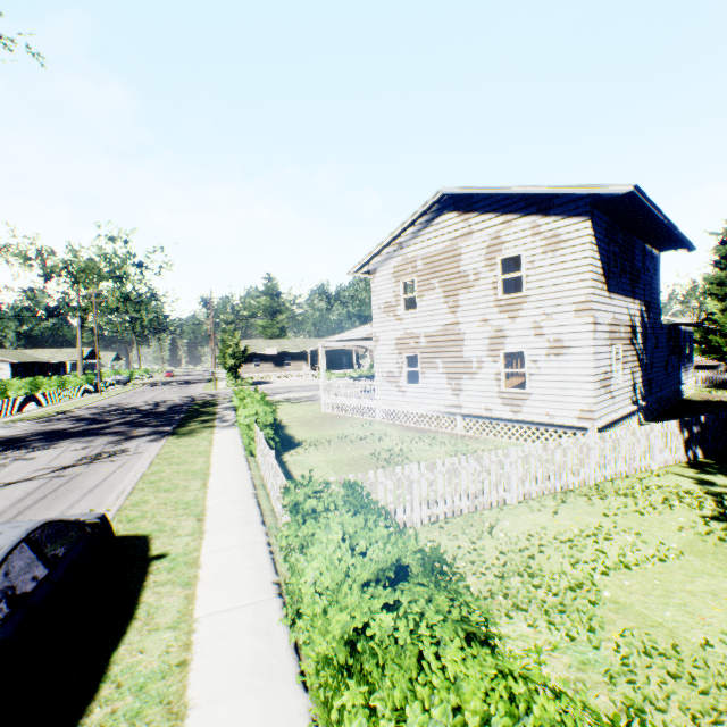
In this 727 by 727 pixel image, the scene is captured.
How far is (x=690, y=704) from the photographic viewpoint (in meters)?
3.54

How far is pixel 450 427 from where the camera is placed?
15859 mm

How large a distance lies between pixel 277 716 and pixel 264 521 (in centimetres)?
435

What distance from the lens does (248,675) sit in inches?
156

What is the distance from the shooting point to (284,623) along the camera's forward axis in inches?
180

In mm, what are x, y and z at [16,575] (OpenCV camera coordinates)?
(-3673, 2242, 3848)

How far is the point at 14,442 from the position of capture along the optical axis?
17.3 meters

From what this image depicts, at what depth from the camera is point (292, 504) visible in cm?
455

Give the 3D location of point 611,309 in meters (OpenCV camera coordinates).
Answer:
(8.80, -1.91, 12.89)

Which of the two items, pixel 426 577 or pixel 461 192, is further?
pixel 461 192

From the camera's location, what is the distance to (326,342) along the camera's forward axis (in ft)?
76.1

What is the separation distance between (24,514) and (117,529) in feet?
11.1

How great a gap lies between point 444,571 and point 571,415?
1085 cm

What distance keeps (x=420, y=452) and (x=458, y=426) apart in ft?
11.1

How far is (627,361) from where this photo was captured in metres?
14.2

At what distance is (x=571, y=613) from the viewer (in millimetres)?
4801

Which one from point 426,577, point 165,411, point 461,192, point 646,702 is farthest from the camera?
point 165,411

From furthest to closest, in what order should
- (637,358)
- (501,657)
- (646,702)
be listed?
(637,358) > (646,702) > (501,657)

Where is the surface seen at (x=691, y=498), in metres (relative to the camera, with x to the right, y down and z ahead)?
(7.36, 3.02, 8.16)

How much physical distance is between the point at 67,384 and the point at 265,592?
51531 millimetres

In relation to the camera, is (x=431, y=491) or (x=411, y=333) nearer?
(x=431, y=491)

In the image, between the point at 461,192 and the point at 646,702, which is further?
the point at 461,192

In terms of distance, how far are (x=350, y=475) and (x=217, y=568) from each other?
2647mm
